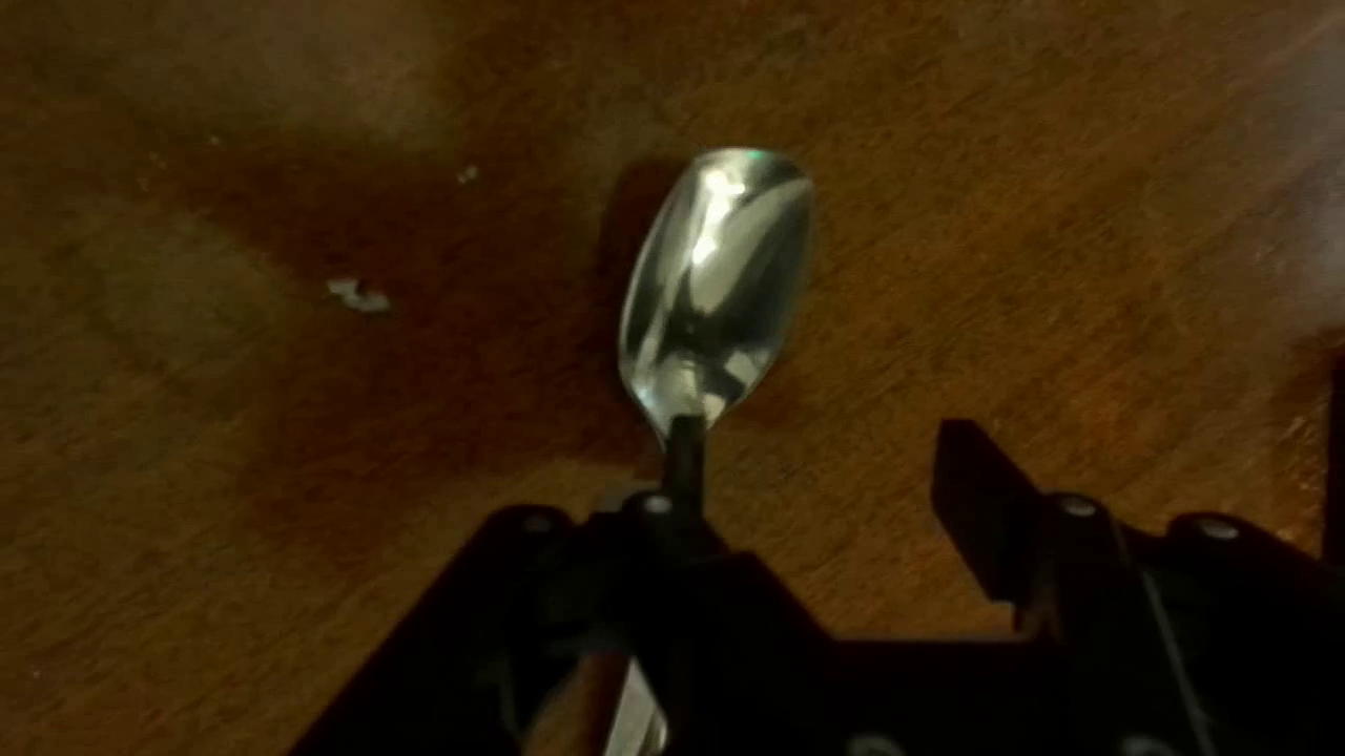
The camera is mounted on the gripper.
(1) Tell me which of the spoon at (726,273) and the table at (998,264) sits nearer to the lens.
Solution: spoon
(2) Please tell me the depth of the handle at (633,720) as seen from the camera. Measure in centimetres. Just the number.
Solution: 18.9
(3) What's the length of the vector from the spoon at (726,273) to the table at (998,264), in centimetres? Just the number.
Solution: 8.4
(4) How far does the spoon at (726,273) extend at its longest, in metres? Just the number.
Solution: 0.069
